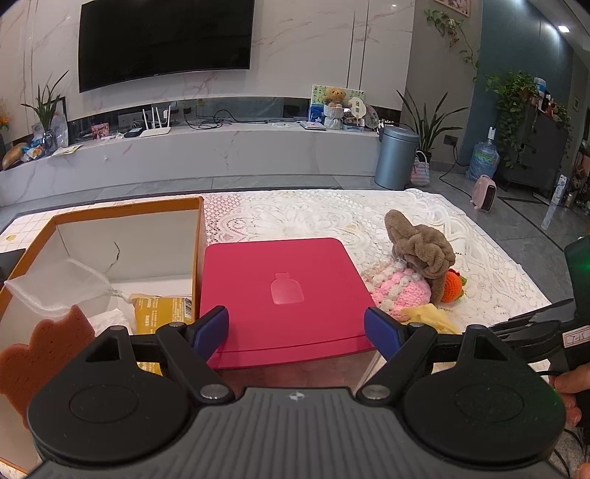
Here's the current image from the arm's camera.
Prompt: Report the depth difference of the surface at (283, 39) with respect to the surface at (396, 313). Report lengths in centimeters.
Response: Roughly 112 centimetres

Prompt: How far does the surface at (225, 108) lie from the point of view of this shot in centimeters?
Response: Roughly 166 centimetres

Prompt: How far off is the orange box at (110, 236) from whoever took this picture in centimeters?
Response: Roughly 29 centimetres

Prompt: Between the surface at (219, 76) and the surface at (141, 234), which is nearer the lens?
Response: The surface at (141, 234)

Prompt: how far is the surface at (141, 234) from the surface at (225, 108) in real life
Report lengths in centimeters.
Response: Roughly 166 centimetres

